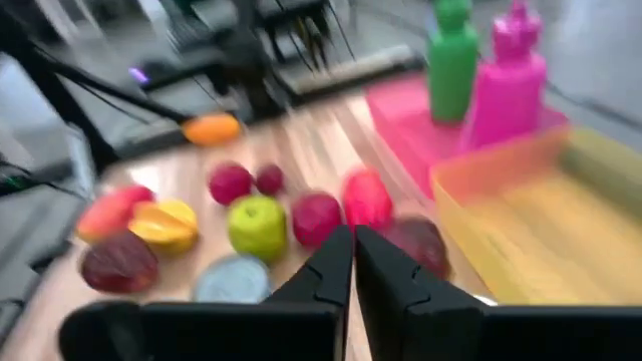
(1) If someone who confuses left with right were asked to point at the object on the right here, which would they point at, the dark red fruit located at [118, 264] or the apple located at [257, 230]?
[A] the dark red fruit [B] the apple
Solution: A
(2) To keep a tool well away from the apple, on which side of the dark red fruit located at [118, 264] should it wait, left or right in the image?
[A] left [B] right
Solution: A
